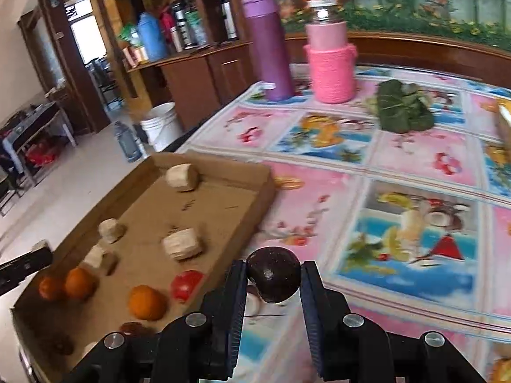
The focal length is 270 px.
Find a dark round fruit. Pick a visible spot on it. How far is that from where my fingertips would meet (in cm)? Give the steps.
Where the fingertips would meet: pixel (272, 271), depth ≈ 12.9 cm
Dark round fruit: pixel (273, 267), depth ≈ 12.1 cm
Ahead = object depth - fingertip depth = 12.1 - 12.9 = -0.8 cm
Right of the fingertips ≈ 0.0 cm
Down from the fingertips ≈ -0.4 cm
Distance = sqrt(ahead^2 + right^2 + down^2) = sqrt((-0.8)^2 + 0.0^2 + (-0.4)^2) = 0.9 cm
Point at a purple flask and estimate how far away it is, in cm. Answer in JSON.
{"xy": [260, 6], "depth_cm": 38.9}
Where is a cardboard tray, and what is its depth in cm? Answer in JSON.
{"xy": [233, 196], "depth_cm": 31.4}
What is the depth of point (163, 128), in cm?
184.0
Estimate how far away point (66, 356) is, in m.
0.179
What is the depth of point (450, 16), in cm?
82.1
